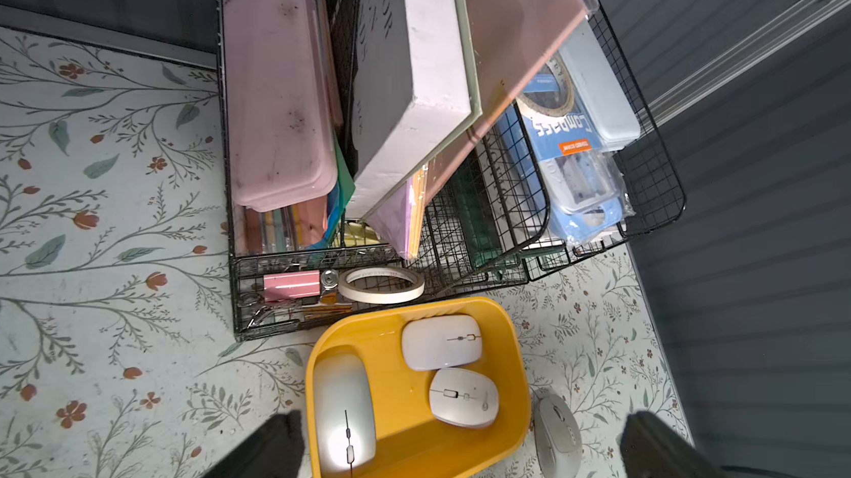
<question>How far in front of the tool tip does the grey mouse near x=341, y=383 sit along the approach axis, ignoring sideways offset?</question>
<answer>~0.177 meters</answer>
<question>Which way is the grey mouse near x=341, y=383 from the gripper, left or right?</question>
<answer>left</answer>
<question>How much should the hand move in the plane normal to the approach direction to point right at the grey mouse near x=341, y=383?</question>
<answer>left by 0.113 meters, down by 0.186 meters</answer>
